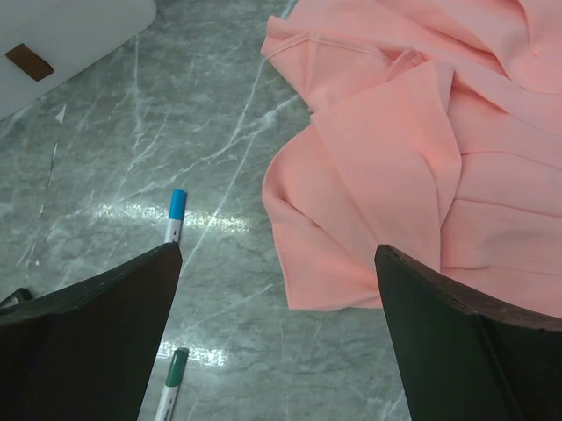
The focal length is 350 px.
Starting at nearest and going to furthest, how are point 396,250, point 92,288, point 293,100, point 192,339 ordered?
point 92,288
point 396,250
point 192,339
point 293,100

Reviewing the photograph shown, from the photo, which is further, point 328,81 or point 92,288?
point 328,81

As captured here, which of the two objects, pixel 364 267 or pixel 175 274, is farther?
pixel 364 267

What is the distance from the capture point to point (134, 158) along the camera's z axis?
364 mm

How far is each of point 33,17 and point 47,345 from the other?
1.188ft

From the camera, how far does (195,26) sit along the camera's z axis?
383 mm

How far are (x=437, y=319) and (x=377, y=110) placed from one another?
0.841 feet

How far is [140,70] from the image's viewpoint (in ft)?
1.247

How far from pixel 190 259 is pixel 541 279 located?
1.010 feet

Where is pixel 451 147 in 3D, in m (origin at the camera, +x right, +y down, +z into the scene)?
(0.135, -0.050, 0.283)

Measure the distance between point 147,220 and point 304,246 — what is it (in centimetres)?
16.4

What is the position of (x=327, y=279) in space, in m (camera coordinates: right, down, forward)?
(0.036, 0.064, 0.312)

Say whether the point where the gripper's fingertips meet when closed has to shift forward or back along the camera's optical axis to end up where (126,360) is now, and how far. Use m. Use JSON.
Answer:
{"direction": "back", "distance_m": 0.046}

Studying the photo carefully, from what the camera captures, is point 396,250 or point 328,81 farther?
point 328,81

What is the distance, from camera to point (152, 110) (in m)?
0.371

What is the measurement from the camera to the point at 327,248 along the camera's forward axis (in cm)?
31.8

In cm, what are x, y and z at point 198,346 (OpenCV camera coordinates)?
(-8.6, 13.2, 32.8)

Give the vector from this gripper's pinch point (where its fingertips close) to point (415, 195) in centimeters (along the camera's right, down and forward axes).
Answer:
(10.7, -2.9, 12.3)

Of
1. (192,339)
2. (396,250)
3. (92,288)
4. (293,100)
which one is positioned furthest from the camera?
(293,100)

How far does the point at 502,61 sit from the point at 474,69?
0.038 meters

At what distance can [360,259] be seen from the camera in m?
0.295

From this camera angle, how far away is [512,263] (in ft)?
0.900

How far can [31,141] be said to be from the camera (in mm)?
378

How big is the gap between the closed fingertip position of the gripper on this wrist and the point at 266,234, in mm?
191

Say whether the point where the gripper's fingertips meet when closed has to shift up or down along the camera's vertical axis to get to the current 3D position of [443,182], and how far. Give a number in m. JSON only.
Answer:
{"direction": "up", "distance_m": 0.039}

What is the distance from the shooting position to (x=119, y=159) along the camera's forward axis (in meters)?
0.365

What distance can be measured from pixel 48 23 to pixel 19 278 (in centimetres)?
25.5
